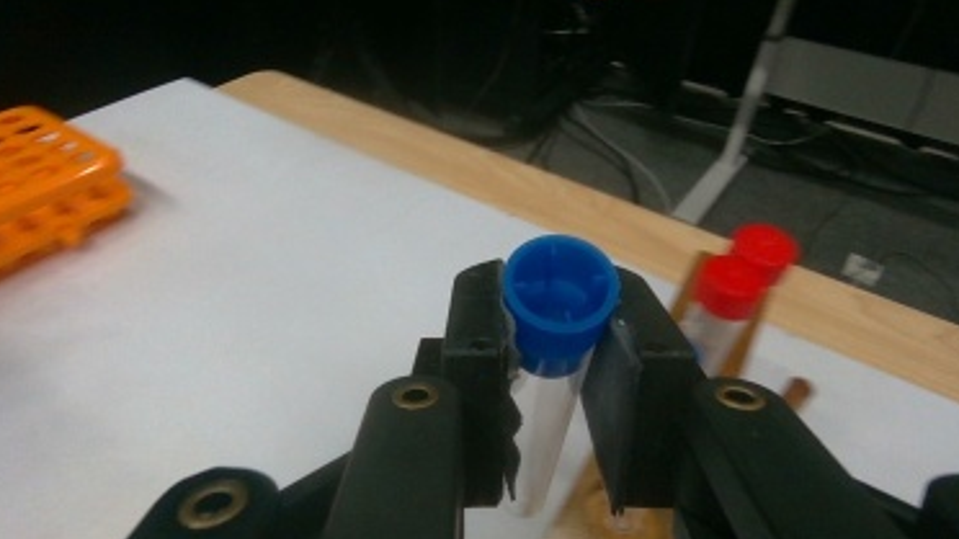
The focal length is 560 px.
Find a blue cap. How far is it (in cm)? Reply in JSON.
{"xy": [560, 272], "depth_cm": 9.8}
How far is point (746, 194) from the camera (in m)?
1.569
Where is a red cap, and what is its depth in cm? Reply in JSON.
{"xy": [730, 287], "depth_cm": 17.1}
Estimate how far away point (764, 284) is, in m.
0.179
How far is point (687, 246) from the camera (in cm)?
42.8
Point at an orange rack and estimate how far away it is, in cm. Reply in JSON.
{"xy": [37, 186], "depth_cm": 34.4}
